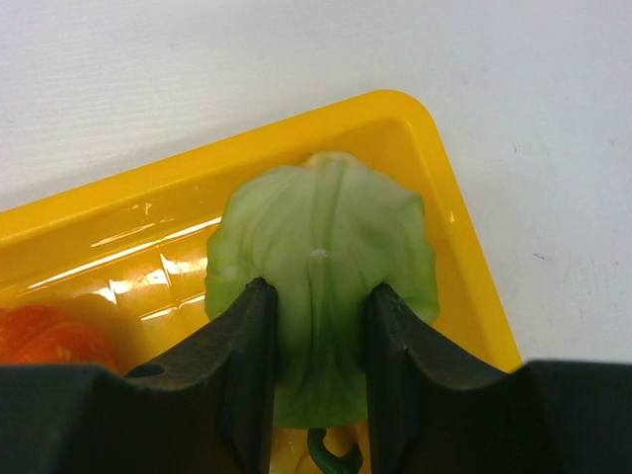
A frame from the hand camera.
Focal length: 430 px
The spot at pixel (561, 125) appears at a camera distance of 23 cm.
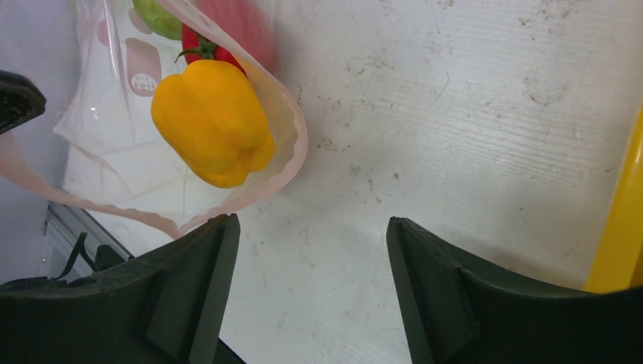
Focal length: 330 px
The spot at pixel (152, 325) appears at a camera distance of 7 cm.
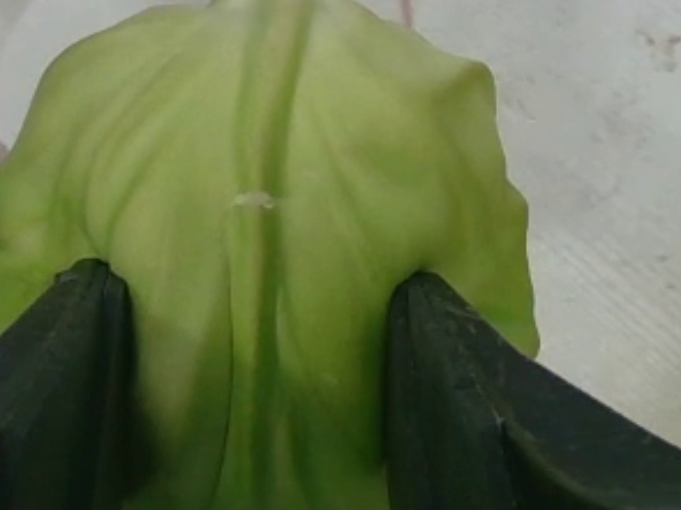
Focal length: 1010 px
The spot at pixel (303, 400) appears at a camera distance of 13 cm.
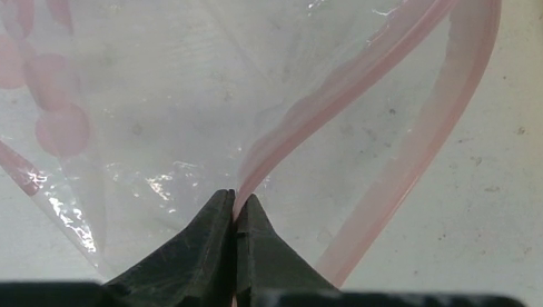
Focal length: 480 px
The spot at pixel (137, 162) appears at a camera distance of 31 cm.
